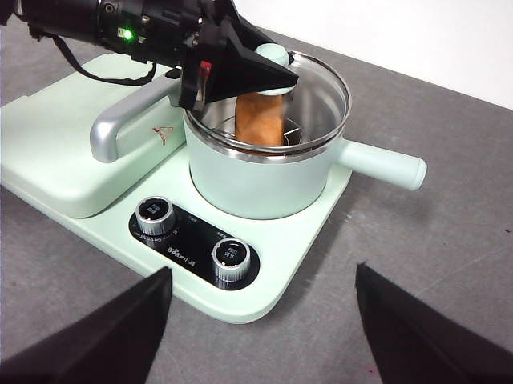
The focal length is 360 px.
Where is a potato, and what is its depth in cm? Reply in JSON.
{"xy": [260, 120], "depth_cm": 33.6}
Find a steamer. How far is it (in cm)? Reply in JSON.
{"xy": [265, 179], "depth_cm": 31.1}
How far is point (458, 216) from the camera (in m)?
0.450
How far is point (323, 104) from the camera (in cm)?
37.0
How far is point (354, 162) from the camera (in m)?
0.344
